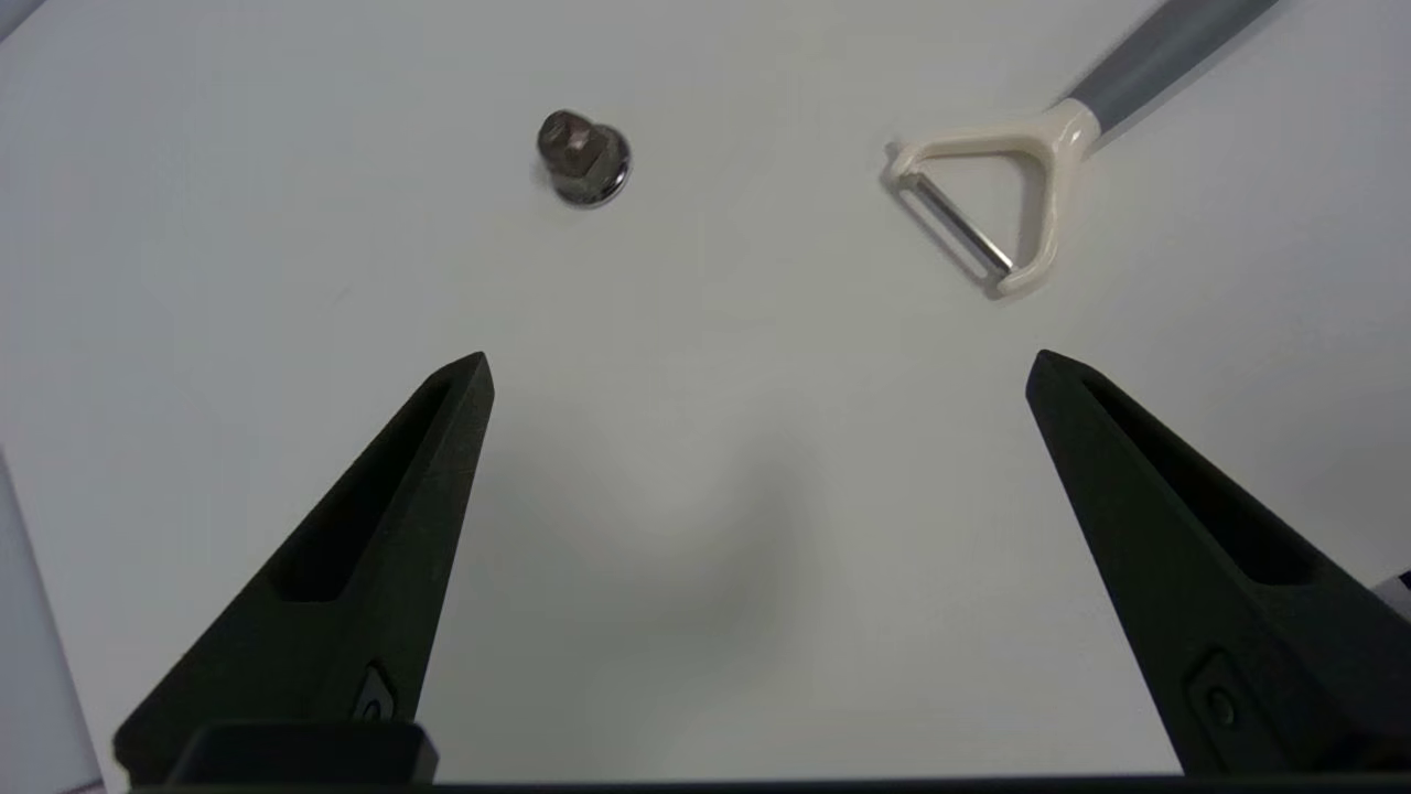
Question: Can you tell whether the knob is broader than 90 millimeters?
A) No
B) Yes
Answer: A)

Question: Next, the distance between the peeler at (1014, 188) and the knob at (583, 157).
A) 158 millimeters
B) 673 millimeters
C) 326 millimeters
Answer: A)

